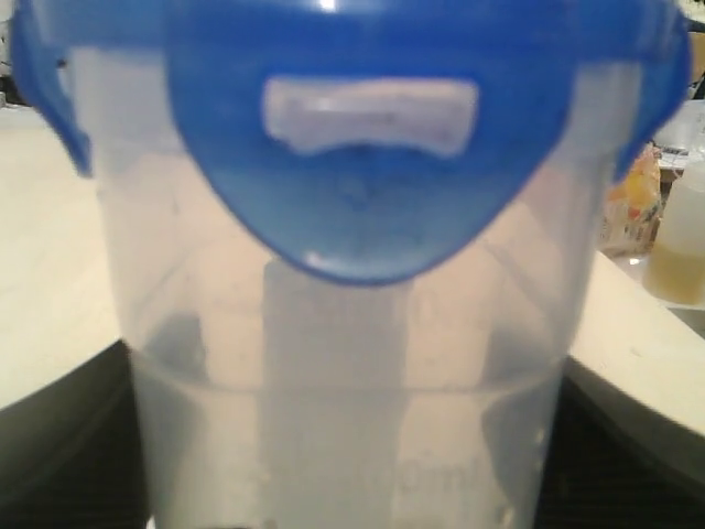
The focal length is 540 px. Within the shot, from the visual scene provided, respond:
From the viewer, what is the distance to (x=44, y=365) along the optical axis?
268 millimetres

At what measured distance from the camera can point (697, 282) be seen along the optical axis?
0.700 m

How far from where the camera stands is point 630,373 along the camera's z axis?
34.6cm

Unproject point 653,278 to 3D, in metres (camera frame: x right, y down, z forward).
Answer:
(0.406, 0.051, 0.733)

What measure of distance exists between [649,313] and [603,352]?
86mm

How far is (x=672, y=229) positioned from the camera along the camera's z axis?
2.291ft

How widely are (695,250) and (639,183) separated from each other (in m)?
0.156

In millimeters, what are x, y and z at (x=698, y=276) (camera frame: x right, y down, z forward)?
(443, 46, 696)

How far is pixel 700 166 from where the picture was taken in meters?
0.667

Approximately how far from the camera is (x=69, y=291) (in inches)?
13.38

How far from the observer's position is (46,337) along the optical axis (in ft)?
0.949

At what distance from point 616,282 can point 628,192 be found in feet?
1.261

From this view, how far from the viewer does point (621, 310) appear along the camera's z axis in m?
0.426

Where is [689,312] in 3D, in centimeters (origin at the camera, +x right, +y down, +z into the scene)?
(43.6, 9.3, 70.5)

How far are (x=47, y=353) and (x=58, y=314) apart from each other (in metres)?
0.040

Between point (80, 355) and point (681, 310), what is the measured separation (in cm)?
70.9

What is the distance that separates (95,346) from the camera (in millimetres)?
291

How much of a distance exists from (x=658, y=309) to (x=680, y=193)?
0.321m
